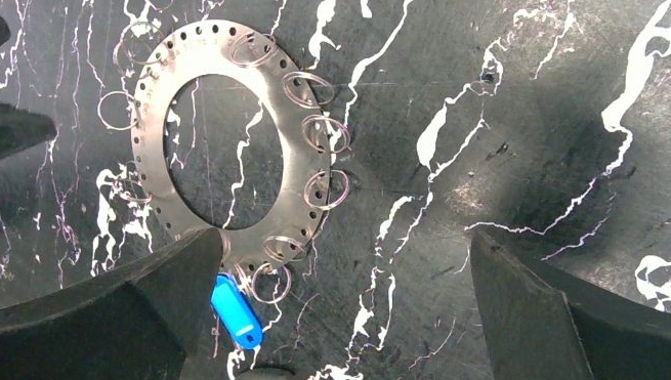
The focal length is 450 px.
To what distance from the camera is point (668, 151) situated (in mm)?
148

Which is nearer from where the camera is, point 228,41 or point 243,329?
point 228,41

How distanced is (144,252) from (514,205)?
0.781 ft

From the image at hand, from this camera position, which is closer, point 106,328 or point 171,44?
point 106,328

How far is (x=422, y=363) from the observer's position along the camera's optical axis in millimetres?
216

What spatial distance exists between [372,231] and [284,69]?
9.0 centimetres

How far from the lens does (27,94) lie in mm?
329

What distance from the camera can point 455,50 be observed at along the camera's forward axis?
176 millimetres

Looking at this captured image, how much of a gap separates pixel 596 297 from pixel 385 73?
0.446ft

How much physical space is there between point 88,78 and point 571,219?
291 mm

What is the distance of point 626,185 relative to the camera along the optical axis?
0.156 metres

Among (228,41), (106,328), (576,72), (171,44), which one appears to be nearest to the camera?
(106,328)

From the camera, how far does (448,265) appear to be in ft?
0.652

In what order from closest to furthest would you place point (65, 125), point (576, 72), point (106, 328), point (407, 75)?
point (106, 328) → point (576, 72) → point (407, 75) → point (65, 125)

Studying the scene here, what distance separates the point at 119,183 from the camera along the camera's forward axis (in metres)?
0.300

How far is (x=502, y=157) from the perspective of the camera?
0.579 ft

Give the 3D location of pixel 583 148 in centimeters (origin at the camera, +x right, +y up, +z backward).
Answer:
(9.4, 1.6, -16.1)

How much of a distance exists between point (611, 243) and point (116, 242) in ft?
0.980

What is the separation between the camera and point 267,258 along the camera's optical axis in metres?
0.251

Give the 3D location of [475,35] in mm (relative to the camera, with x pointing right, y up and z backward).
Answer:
(56, 61, -171)

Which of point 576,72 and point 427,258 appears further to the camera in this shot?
point 427,258

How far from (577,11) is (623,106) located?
0.038 metres

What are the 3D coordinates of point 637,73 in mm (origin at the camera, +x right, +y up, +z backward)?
(106, 41, -147)
